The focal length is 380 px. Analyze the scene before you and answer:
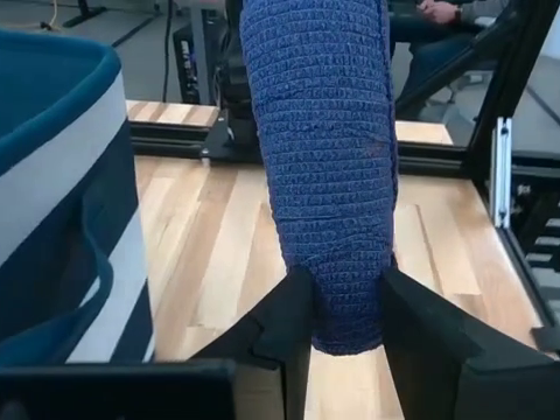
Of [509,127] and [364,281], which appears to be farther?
[509,127]

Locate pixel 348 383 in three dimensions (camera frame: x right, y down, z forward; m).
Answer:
(0.061, 0.154, 0.328)

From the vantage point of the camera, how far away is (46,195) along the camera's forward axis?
15.9 cm

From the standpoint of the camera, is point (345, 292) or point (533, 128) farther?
point (533, 128)

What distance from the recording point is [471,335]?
0.062 m

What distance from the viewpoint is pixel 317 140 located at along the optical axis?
0.100 metres

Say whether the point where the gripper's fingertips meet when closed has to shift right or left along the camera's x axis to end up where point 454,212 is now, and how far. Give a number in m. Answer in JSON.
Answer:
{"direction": "right", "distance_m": 0.226}

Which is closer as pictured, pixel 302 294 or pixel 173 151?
pixel 302 294

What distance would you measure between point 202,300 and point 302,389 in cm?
33.4

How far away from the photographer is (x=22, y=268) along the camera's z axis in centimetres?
15.2

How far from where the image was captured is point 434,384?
2.56 inches

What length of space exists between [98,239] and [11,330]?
6.6cm

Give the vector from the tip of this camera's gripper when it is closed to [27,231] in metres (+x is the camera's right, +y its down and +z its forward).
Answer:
(-0.116, -0.012, 0.044)

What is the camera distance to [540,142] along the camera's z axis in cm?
244.6

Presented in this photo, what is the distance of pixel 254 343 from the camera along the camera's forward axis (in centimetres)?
6.3

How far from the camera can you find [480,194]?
0.547 m

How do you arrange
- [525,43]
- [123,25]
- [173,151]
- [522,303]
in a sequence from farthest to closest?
[123,25] > [173,151] > [525,43] > [522,303]

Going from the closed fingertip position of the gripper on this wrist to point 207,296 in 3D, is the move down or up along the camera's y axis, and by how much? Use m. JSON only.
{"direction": "down", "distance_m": 0.071}

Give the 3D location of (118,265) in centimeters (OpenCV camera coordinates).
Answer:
(-9.9, 3.4, 24.3)

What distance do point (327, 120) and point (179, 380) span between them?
7.8 cm

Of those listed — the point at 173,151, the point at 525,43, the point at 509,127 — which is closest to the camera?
the point at 525,43

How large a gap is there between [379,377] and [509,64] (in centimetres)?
42.8

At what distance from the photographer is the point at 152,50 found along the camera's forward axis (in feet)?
10.986

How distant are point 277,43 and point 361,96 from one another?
1.03 inches

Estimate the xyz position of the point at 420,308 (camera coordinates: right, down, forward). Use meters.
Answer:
(0.029, 0.020, 0.074)

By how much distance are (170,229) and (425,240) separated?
32.2 cm

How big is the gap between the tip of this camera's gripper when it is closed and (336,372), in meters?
0.263
